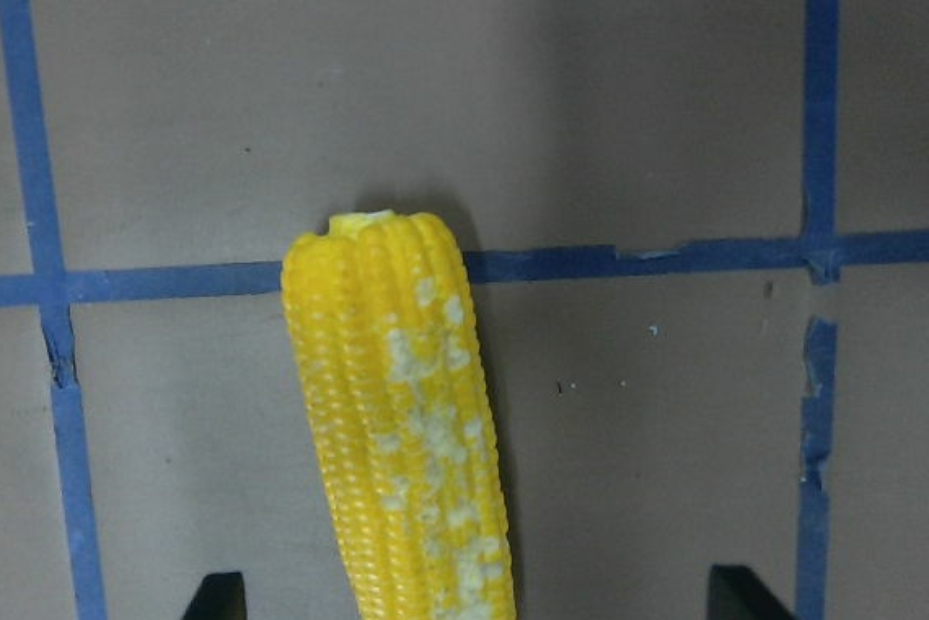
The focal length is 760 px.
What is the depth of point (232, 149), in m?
0.23
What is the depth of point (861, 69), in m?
0.22
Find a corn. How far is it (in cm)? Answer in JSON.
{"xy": [380, 317], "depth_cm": 19.0}
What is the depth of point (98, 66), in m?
0.22
